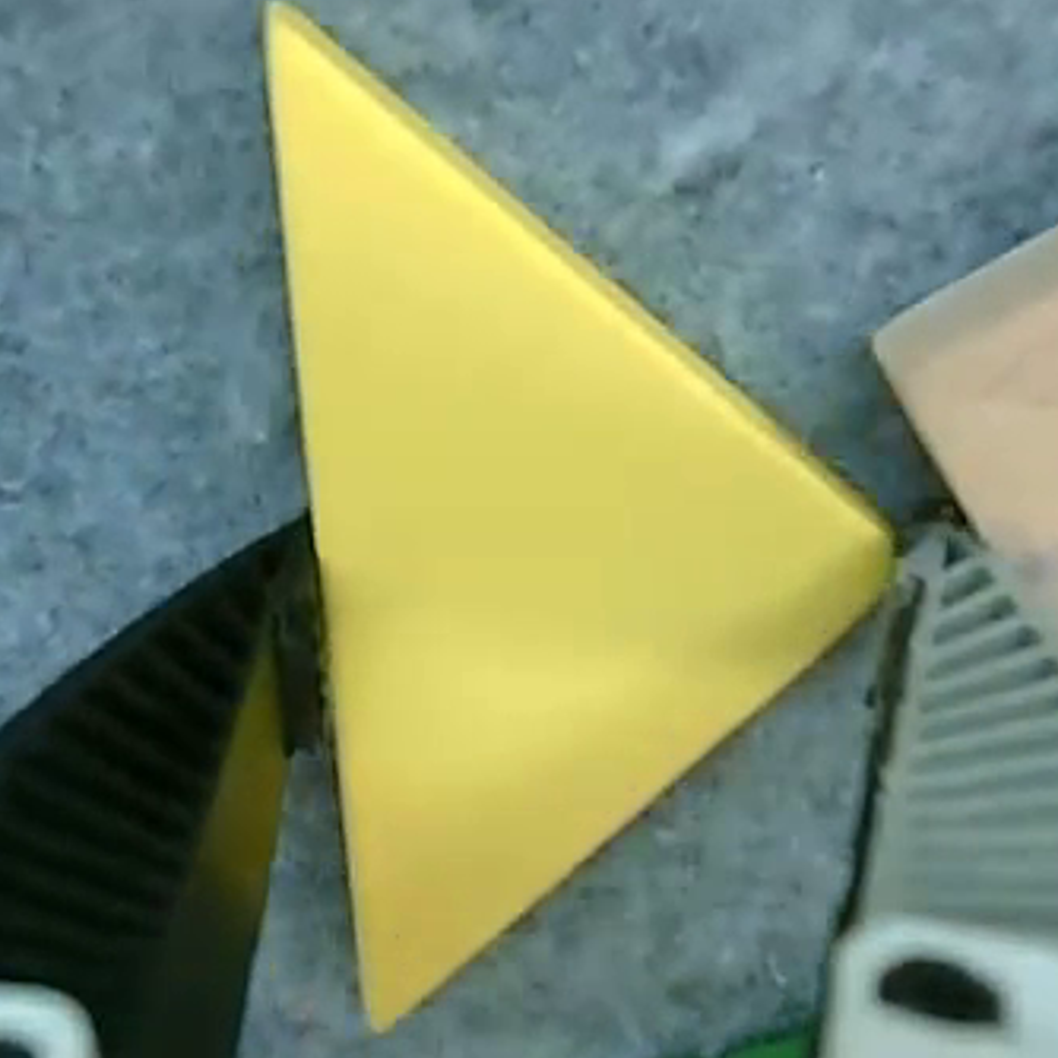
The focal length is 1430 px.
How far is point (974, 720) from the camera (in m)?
0.095
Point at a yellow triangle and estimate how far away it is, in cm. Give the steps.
Location: (581, 552)
Edges: (315, 516), (816, 465)
Size in pixels = √((816 - 315)² + (516 - 465)²) = 504 px
Actual size ≈ 4.0 cm
Distance from the camera = focal length × actual size / size in pixels = 1430 × 4.0 / 504 = 11.3 cm
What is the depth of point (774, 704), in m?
0.129
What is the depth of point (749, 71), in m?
0.104
